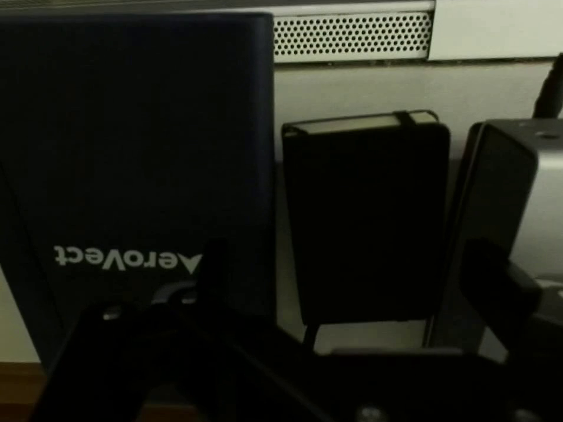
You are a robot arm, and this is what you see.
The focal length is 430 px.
In this photo, of point (246, 198) and point (92, 20), the one closer to the camera is point (92, 20).
In this photo, of the dark book marked AeroVect at (122, 147) and point (20, 317), the one closer to the camera is the dark book marked AeroVect at (122, 147).
In this photo, of the small black notebook at (367, 223) and point (247, 46), the one closer to the camera is point (247, 46).
In this photo, of point (557, 42) and point (231, 100), the one closer to the camera is point (231, 100).
The range from the camera to point (148, 263) is 20.9 centimeters.
